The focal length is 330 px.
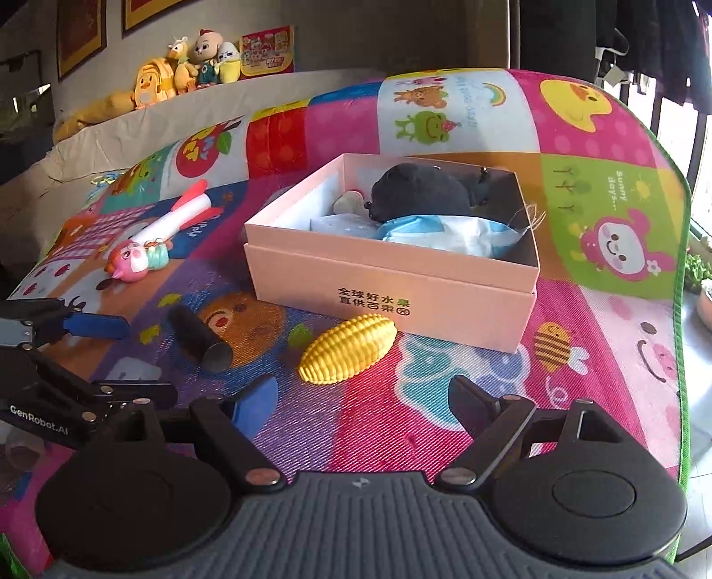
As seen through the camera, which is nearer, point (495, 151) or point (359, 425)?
point (359, 425)

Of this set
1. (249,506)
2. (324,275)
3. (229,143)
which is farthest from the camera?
(229,143)

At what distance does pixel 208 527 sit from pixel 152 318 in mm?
256

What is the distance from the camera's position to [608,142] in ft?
1.017

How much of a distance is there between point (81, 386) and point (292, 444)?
0.377ft

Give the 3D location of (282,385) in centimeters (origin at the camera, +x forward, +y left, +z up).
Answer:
(19.5, 4.8, -5.2)

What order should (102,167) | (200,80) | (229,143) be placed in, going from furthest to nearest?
1. (102,167)
2. (200,80)
3. (229,143)

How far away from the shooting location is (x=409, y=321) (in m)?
0.220

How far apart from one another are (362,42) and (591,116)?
3.198ft

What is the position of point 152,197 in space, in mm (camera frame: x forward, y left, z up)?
(497, 376, 186)

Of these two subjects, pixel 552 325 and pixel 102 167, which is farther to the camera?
pixel 102 167

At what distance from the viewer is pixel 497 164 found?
1.140 feet

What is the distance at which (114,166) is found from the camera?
1.217 meters

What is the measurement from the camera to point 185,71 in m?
1.073

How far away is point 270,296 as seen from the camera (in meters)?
0.251

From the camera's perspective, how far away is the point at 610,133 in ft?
1.014

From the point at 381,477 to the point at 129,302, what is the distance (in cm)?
30.8

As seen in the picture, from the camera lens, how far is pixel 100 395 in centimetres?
11.7

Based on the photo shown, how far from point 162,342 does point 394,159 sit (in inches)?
11.56

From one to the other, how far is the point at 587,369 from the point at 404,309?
0.462 ft

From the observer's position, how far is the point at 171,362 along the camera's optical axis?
20.6 centimetres

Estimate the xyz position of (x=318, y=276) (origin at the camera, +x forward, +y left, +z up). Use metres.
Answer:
(0.221, 0.028, 0.015)

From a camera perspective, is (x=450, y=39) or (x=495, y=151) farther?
(x=450, y=39)
